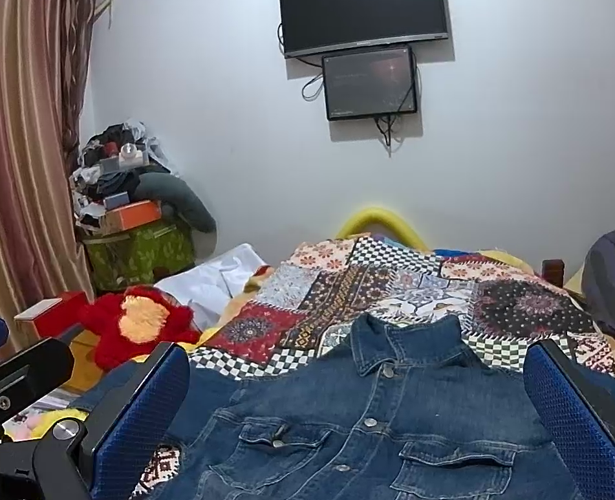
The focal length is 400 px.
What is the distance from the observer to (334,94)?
1663 mm

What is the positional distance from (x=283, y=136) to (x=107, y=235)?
1005mm

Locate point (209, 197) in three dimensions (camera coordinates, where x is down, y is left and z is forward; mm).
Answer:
(-279, 540, 2117)

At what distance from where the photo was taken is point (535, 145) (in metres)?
1.505

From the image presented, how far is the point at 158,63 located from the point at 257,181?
3.045 feet

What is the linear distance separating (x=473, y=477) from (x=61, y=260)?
205.5 cm

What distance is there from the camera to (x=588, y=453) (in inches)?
2.53

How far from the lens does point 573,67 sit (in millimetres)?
1326

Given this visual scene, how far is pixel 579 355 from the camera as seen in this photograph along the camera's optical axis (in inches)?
20.02

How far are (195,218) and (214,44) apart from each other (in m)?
0.921

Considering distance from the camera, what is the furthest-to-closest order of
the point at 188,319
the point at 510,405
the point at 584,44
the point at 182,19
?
the point at 182,19 > the point at 584,44 > the point at 188,319 > the point at 510,405

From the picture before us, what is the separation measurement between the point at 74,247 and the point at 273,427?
1793mm

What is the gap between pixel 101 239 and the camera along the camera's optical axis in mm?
1807

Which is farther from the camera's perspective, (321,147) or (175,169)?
(175,169)

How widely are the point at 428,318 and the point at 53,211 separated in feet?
6.280

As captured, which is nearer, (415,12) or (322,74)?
(415,12)

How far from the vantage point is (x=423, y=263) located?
3.278 ft

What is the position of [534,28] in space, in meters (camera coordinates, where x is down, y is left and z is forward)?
(-0.969, -0.973, 1.334)

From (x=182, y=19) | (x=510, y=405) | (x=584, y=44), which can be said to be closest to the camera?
(x=510, y=405)

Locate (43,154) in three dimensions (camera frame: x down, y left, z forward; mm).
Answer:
(-468, 1416, 1718)

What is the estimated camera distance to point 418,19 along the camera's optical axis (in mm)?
1438

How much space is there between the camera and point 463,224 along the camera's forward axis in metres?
1.733
